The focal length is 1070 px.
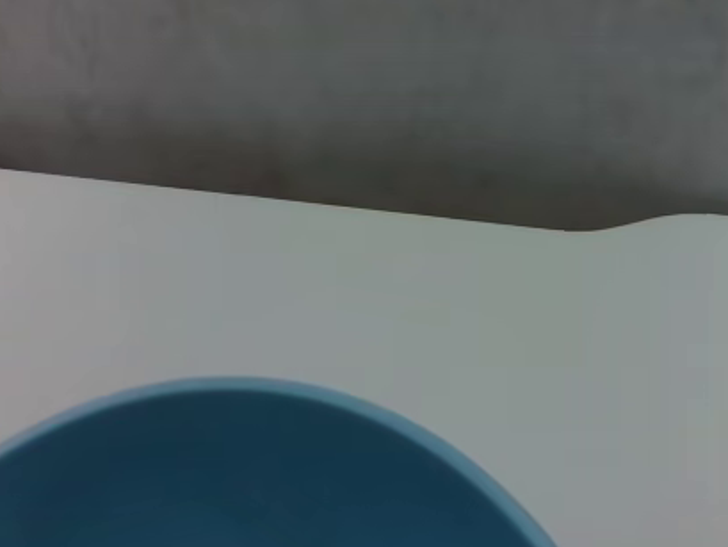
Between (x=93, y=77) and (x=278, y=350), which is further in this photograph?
(x=93, y=77)

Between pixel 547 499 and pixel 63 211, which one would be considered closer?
pixel 547 499

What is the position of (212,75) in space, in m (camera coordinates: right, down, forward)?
(-0.077, -0.101, 0.547)

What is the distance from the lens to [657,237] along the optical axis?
0.498 meters

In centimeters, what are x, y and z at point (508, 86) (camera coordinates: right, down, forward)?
(6.8, -8.9, 50.8)

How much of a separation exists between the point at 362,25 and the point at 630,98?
0.425 feet

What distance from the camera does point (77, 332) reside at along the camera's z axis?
1.540 ft

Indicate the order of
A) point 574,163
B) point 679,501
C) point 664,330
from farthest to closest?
point 574,163
point 664,330
point 679,501

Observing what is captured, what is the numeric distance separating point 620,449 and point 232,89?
272 mm

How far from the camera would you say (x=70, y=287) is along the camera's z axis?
1.626ft

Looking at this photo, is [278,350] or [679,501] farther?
[278,350]

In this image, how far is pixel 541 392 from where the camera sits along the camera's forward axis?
0.423 metres

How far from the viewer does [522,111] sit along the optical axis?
515 millimetres

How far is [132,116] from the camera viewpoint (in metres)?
0.579

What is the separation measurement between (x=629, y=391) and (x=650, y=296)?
0.061 meters

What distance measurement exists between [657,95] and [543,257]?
91 mm

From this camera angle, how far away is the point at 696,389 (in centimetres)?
42.0

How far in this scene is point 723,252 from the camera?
0.487 m

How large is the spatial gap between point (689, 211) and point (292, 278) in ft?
0.657

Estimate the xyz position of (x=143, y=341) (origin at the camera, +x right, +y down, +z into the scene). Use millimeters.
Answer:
(-95, 29, 462)

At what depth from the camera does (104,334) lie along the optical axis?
1.533ft

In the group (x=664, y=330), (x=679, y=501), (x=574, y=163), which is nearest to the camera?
(x=679, y=501)

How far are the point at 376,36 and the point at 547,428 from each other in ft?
0.679
